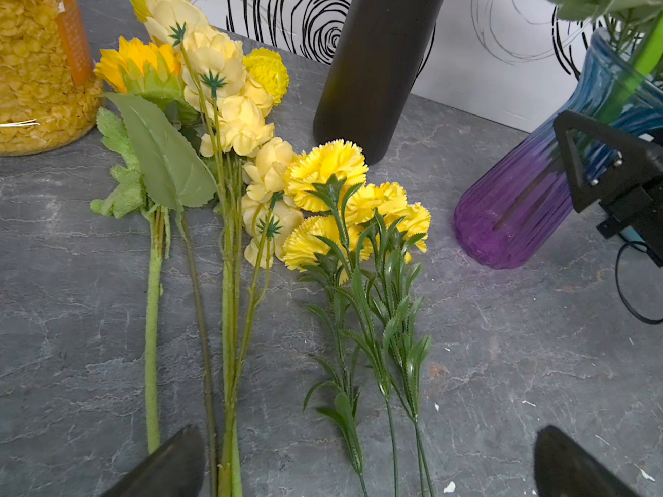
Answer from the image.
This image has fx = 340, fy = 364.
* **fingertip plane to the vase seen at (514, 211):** 0.267 meters
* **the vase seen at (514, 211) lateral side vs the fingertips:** right
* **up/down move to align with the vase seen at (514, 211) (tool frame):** down by 0.043 meters
